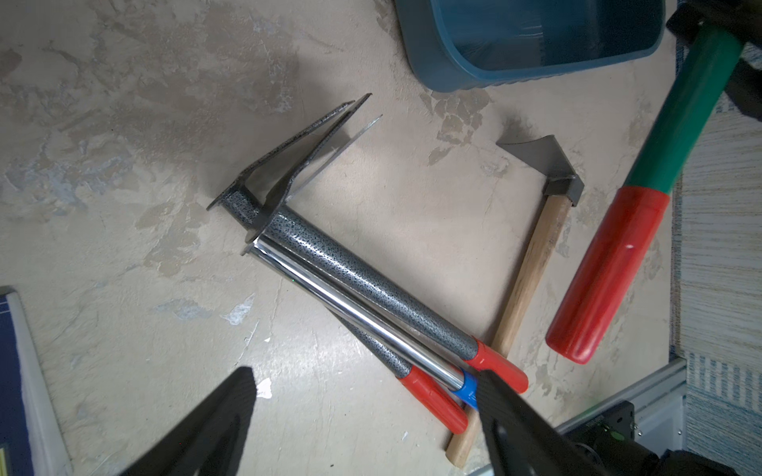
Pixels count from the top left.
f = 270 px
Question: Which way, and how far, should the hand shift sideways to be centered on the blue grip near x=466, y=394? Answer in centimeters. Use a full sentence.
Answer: Taken left-right from the claw, the blue grip near x=466, y=394 is located 9.7 cm right.

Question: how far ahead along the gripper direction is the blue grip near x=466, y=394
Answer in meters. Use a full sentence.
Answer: The axial distance from the jaws to the blue grip near x=466, y=394 is 0.105 m.

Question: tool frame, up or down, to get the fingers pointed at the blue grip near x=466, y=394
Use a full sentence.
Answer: In the gripper's own frame, pointing straight at the blue grip near x=466, y=394 requires the gripper to move down.

